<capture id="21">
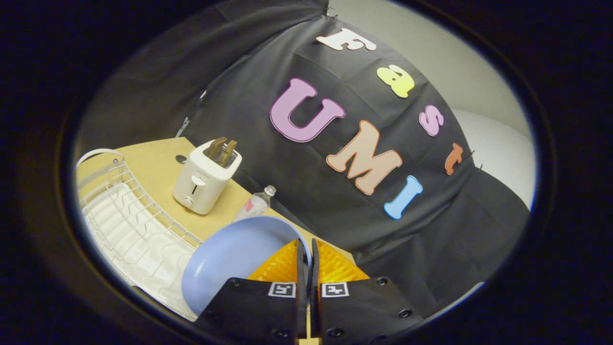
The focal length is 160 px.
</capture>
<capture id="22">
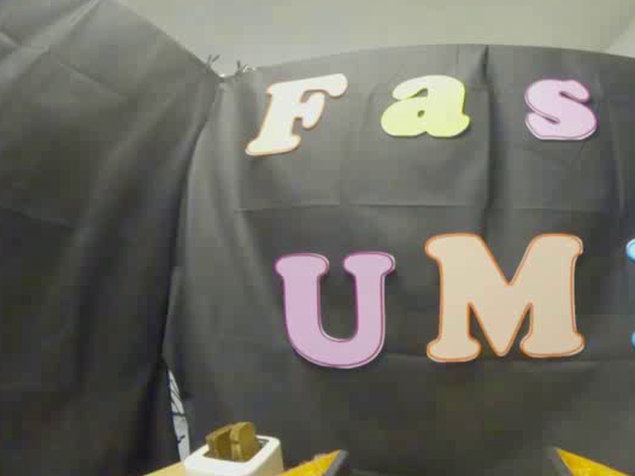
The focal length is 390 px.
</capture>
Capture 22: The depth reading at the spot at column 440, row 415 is 754 millimetres.
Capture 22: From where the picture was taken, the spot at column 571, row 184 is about 793 millimetres away.
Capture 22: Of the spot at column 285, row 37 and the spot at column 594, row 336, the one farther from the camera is the spot at column 285, row 37.
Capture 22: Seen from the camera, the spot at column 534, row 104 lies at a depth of 907 millimetres.
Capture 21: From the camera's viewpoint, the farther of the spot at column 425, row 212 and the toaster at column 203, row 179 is the spot at column 425, row 212.
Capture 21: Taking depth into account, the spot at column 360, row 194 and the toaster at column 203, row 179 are 724 millimetres apart.
